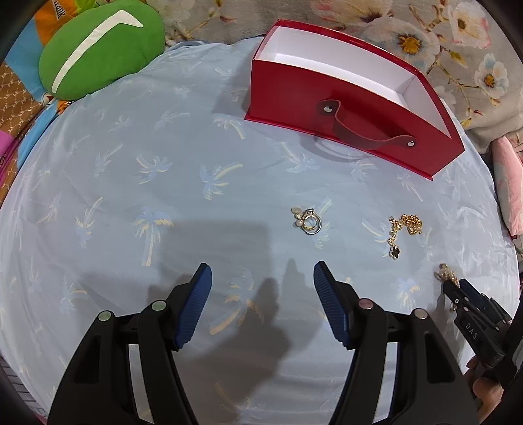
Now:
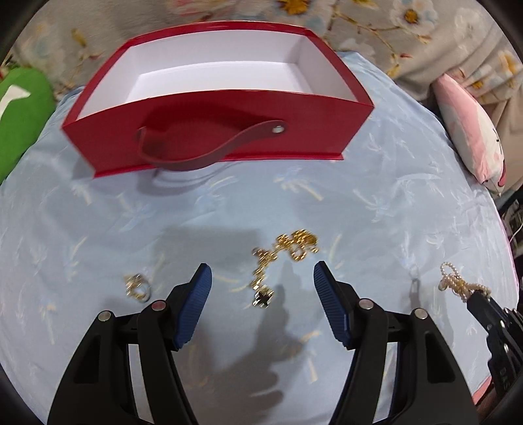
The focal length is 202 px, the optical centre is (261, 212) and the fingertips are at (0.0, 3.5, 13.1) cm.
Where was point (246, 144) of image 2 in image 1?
[388, 146]
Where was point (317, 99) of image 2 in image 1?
[438, 132]
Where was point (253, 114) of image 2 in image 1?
[402, 128]
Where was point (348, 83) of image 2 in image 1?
[447, 125]
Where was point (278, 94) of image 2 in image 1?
[420, 120]
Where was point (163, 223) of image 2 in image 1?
[326, 178]
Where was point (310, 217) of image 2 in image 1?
[417, 209]
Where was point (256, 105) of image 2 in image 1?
[406, 122]
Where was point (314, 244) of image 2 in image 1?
[419, 227]
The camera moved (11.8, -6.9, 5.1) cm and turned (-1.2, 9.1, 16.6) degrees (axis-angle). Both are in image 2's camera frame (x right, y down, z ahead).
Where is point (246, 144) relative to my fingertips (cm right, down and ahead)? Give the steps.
Match in image 1: (388, 146)
Lens distortion: too large to triangulate
Depth by eye ≈ 20.4 cm
Right of the camera ≈ -1.5 cm
Down from the camera ≈ -7.1 cm
From the fingertips = (right, down, depth) - fingertips = (-1.5, -7.1, 20.4) - (0.0, 3.5, 13.1) = (-1.5, -10.6, 7.3) cm
Is that point where the fingertips would close? no
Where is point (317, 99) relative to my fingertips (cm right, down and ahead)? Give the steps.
Match in image 1: (438, 132)
Lens distortion: too large to triangulate
Depth by eye ≈ 15.3 cm
Right of the camera ≈ 5.0 cm
Down from the camera ≈ -10.0 cm
From the fingertips = (right, down, depth) - fingertips = (5.0, -10.0, 15.3) - (0.0, 3.5, 13.1) = (5.0, -13.5, 2.2) cm
Is that point where the fingertips would close? no
